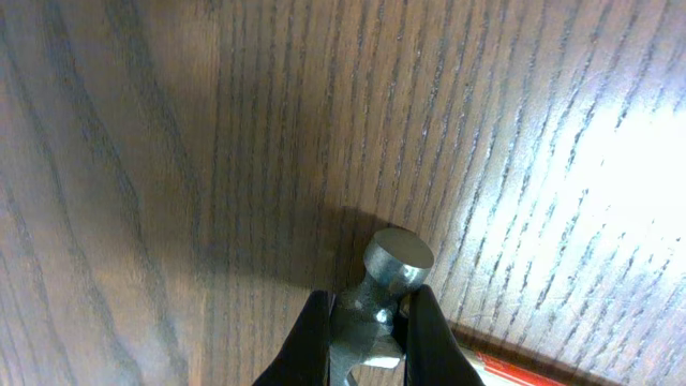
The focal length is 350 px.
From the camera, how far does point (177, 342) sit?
12.5cm

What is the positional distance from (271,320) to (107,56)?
90 mm

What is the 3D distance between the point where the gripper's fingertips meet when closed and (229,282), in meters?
0.039

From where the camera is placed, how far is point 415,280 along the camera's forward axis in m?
0.085

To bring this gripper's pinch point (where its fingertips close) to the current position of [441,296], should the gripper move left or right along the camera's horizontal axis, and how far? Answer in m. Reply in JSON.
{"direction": "right", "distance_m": 0.030}

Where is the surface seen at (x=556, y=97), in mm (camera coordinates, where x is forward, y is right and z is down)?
(77, 48, -21)

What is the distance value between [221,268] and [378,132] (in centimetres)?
6.5

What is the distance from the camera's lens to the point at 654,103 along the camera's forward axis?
2.93 inches

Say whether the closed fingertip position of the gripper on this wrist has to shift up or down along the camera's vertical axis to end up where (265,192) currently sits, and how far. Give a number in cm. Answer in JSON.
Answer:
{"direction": "up", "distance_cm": 3.5}

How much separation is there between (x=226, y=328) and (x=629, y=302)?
4.75 inches

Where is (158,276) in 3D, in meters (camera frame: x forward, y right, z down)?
(0.115, -0.060, 0.028)

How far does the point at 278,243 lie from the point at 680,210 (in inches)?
4.00

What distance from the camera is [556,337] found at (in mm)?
100

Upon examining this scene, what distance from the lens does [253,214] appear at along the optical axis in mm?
100

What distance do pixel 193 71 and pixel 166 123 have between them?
1.7cm

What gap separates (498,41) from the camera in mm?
75

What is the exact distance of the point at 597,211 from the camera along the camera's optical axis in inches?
3.33

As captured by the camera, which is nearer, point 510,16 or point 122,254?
point 510,16

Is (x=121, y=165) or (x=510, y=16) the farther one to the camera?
(x=121, y=165)

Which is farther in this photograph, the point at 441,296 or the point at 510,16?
the point at 441,296

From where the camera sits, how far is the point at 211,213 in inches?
4.03

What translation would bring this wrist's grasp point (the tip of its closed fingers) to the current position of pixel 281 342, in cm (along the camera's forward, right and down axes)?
(2.2, -2.0, 1.6)

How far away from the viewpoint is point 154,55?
0.287ft

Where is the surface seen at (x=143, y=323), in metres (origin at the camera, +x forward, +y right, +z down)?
(0.124, -0.071, 0.047)

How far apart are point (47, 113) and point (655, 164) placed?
158mm
